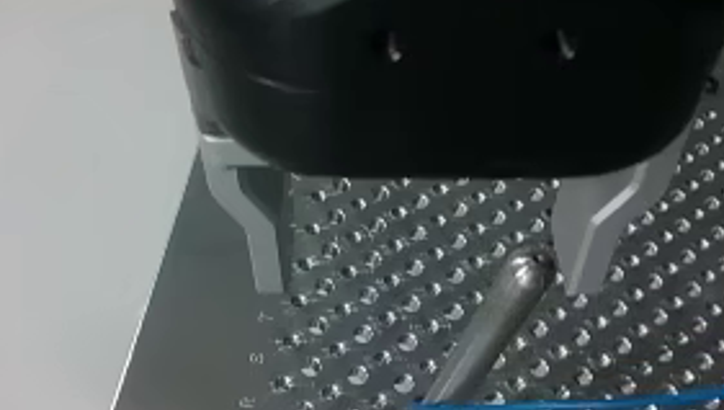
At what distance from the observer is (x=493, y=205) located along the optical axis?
0.40 m

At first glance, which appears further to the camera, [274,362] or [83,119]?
[83,119]

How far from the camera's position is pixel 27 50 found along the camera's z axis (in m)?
0.41

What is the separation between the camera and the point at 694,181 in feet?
1.43

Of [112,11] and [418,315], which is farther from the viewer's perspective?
[112,11]

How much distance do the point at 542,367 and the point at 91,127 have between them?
244 millimetres

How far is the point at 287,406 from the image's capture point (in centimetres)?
31.5

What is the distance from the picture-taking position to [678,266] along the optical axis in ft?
1.30

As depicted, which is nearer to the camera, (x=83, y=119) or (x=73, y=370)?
(x=73, y=370)

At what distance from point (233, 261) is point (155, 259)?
0.111 feet

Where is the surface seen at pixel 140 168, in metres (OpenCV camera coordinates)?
(-0.106, -0.017, 0.378)

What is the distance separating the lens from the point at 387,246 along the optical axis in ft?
1.22

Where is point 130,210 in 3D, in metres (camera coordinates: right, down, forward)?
(-0.107, 0.002, 0.362)

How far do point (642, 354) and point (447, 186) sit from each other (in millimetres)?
124

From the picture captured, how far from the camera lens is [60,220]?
0.35 meters

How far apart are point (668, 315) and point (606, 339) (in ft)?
0.12

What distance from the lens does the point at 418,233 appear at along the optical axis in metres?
0.38

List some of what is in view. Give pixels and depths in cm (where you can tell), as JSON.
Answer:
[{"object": "blue cable", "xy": [689, 400]}, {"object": "upright post", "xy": [459, 370], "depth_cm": 21.8}]
